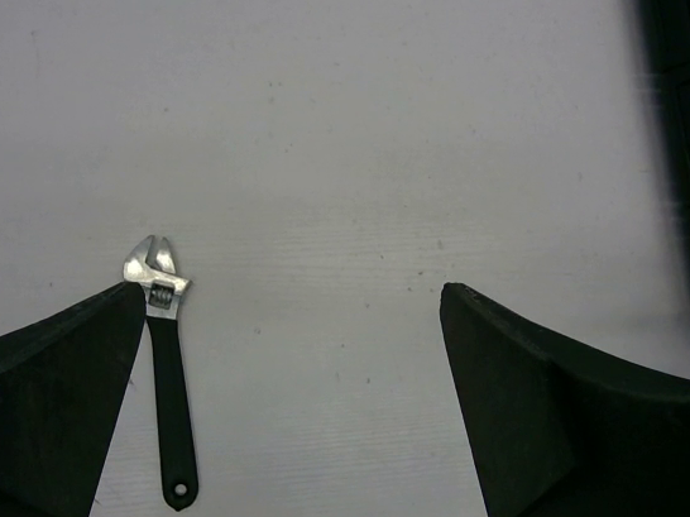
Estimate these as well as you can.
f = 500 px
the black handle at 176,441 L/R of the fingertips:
left
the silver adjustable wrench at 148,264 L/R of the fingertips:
left
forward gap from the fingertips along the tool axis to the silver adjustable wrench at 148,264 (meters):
0.129
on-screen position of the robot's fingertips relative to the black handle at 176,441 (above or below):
above
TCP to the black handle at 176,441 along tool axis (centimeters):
2.5
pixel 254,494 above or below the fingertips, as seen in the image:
below
